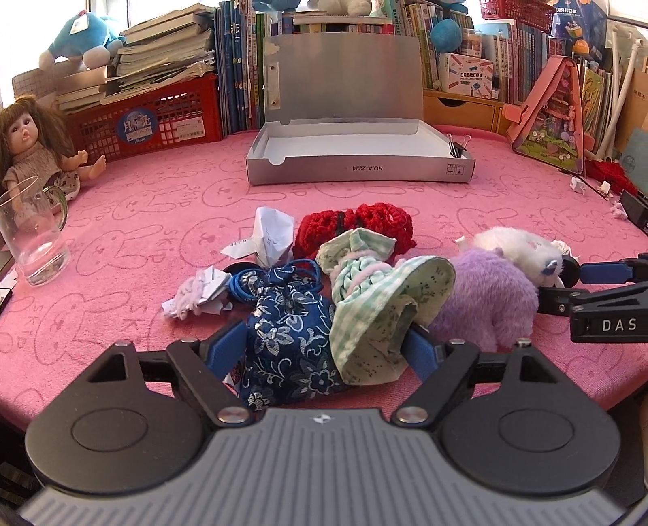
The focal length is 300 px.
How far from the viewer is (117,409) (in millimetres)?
52

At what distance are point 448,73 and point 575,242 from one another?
0.471 metres

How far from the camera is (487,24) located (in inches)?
20.68

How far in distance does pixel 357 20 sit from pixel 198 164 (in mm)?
431

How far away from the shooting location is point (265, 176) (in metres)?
0.359

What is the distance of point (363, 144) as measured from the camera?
49.8 centimetres

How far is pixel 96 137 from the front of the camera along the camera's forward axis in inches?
19.97

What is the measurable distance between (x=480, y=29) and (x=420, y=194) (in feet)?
2.046

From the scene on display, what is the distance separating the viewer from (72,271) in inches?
9.47

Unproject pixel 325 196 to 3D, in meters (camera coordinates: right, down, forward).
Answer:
(0.001, -0.066, 0.342)

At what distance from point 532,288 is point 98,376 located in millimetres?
225

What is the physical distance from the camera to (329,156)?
1.147 feet

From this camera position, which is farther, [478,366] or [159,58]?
[159,58]

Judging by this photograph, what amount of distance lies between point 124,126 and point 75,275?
1.451 ft

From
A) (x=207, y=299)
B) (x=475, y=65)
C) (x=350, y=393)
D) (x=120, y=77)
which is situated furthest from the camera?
(x=475, y=65)

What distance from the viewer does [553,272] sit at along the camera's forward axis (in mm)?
171

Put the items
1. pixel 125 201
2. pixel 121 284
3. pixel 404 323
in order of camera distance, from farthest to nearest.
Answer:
pixel 125 201 > pixel 121 284 > pixel 404 323

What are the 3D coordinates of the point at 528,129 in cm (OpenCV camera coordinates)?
(42.5, -25.9, 48.4)

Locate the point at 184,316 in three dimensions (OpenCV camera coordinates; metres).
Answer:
(-0.095, 0.043, 0.190)

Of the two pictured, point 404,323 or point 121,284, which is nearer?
point 404,323

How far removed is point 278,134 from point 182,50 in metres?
0.266

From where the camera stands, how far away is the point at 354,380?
0.130 m

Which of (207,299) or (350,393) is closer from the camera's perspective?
(350,393)
